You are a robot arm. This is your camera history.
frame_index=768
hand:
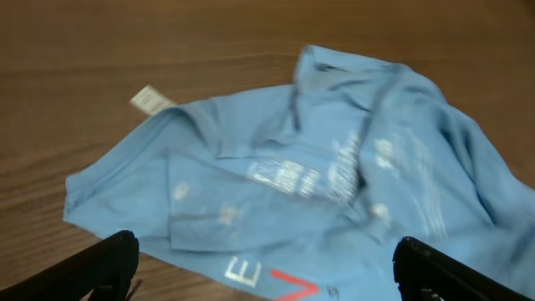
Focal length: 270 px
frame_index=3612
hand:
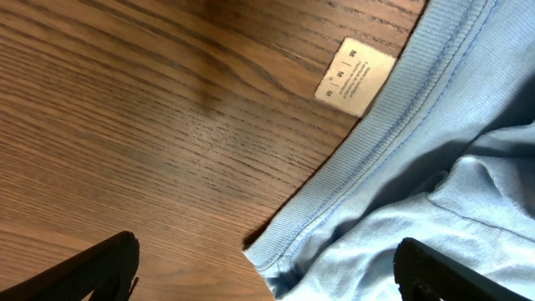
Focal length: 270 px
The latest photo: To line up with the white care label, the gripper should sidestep right.
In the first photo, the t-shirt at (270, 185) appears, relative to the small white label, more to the right.
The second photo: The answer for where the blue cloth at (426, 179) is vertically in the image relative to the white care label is down.
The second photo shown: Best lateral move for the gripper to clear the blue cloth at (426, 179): left.
